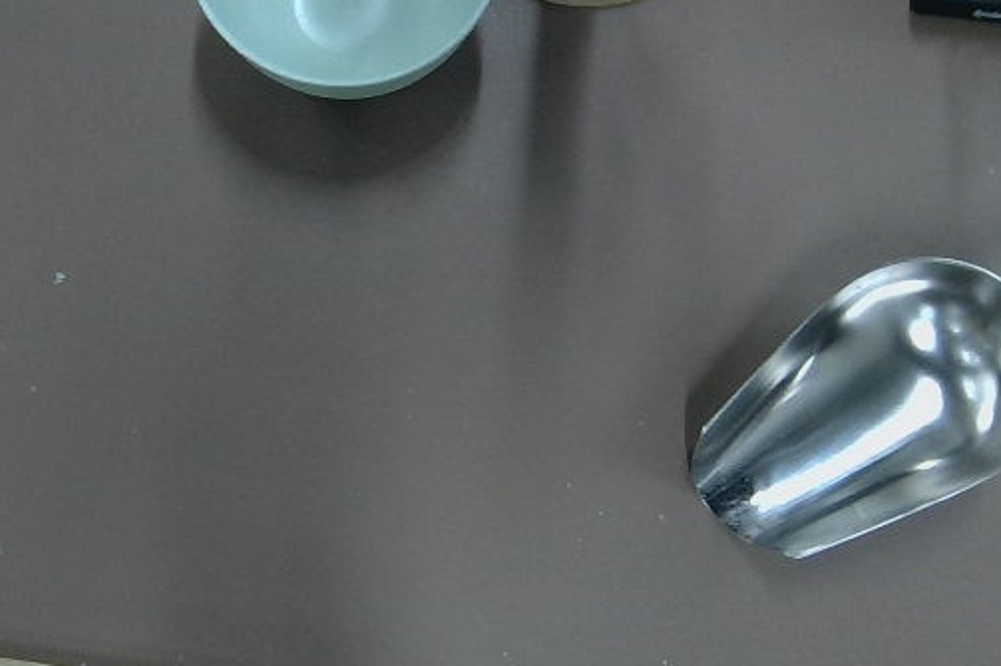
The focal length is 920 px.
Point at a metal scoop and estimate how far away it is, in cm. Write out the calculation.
Position in the image: (890, 404)
Endpoints: (829, 303), (917, 510)
Size in the image = √((917 - 829)² + (510 - 303)²) = 225 px
Actual size ≈ 9.4 cm
Distance = focal length · actual size / size in the image = 920 · 9.4 / 225 = 38.4 cm
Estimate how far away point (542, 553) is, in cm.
41.2
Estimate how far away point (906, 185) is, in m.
0.428
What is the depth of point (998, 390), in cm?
38.7
